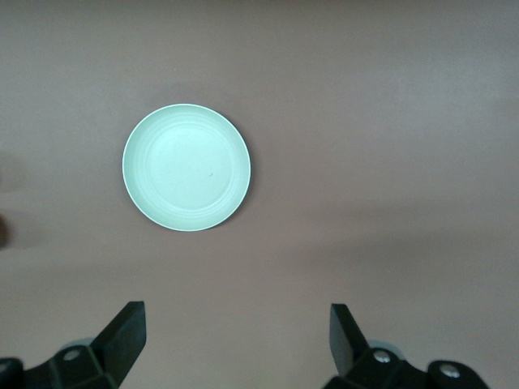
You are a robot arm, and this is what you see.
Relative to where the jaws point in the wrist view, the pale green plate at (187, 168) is 0.062 m up.
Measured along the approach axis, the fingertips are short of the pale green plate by 0.426 m.
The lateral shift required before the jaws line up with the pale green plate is 0.121 m left.
